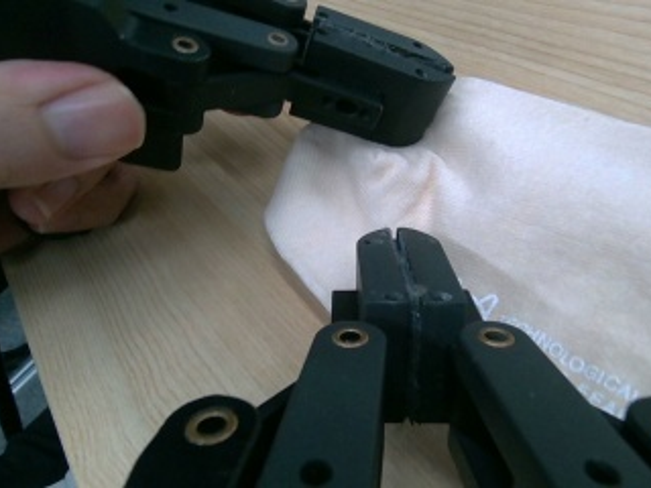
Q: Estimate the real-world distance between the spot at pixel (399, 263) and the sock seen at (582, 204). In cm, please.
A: About 4.9 cm.
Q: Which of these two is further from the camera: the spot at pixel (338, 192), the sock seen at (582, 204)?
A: Farther: the spot at pixel (338, 192)
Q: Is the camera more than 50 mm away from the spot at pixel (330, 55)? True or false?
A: true
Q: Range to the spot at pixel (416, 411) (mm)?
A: Around 76 mm.
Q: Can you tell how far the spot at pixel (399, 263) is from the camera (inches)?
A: It's about 3.4 in away.
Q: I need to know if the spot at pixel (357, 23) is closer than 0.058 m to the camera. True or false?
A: false
